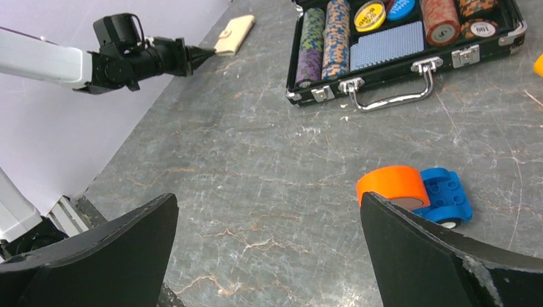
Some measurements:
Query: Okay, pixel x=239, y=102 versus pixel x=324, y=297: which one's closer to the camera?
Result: pixel x=324, y=297
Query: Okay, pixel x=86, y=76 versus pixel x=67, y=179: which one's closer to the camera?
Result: pixel x=86, y=76
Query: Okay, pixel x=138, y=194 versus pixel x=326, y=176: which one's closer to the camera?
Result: pixel x=326, y=176
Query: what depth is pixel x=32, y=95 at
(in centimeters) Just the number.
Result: 66.6
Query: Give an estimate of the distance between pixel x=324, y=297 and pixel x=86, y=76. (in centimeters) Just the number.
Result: 48.5
